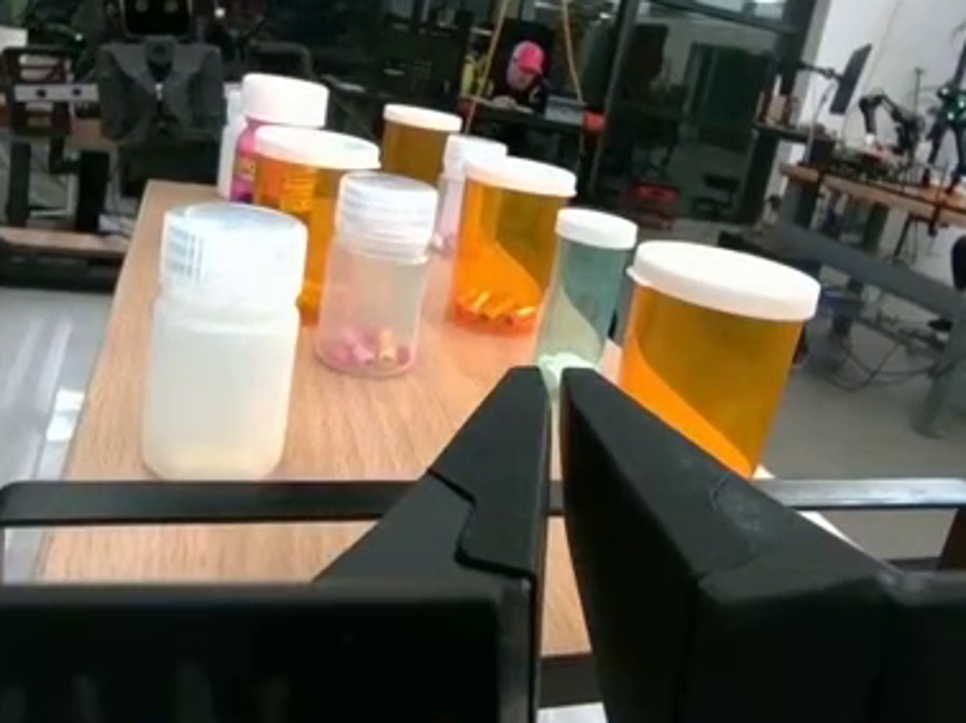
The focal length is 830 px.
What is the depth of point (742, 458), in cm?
21.4
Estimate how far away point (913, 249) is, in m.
3.764
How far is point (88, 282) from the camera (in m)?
0.689
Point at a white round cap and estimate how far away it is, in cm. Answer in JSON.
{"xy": [594, 228], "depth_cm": 26.8}
